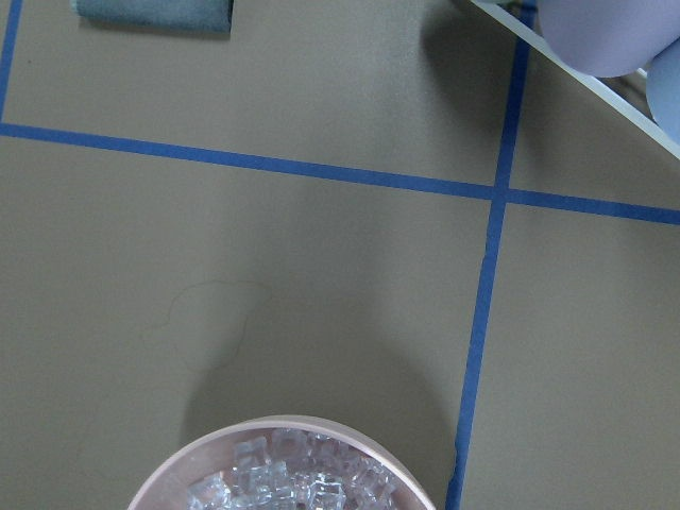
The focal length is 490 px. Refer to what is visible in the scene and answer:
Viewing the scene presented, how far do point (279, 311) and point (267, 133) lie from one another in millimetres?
134

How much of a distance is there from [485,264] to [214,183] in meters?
0.209

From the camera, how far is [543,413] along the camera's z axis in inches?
13.46

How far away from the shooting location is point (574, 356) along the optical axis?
34.0 centimetres

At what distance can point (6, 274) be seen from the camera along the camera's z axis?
391 mm

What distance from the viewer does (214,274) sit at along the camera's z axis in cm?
37.2

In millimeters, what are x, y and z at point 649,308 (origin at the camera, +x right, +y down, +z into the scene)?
(211, 38, 335)

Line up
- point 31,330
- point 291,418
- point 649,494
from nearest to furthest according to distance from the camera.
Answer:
point 291,418
point 649,494
point 31,330

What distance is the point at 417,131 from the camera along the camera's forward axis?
1.170 ft

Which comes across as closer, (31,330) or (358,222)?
(358,222)

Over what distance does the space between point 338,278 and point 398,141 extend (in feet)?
0.359

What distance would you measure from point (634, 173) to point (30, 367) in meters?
0.473

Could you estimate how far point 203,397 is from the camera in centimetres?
37.0

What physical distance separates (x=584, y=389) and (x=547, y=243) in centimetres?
10.4

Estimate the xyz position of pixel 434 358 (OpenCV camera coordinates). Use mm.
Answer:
(66, 75, 351)

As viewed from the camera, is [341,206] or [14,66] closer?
[341,206]

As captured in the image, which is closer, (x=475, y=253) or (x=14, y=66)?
(x=475, y=253)

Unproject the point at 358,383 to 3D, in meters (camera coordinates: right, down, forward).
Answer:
(0.013, 0.094, 0.357)

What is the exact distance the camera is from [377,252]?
0.358m

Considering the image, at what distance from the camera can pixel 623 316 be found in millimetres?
337

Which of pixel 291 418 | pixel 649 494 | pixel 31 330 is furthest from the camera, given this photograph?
pixel 31 330

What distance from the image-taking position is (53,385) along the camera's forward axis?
1.260ft

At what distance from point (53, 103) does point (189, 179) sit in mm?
130
